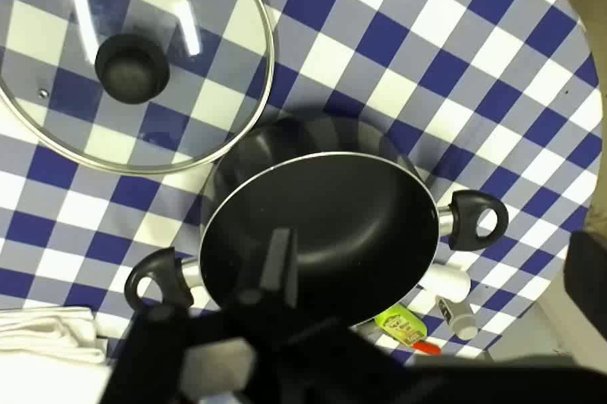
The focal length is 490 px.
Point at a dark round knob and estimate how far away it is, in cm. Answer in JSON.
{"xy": [131, 65], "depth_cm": 39.7}
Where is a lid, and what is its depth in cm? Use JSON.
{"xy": [125, 37], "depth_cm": 41.3}
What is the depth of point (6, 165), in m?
0.48
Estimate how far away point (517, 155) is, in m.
0.60
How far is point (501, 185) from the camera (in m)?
0.63
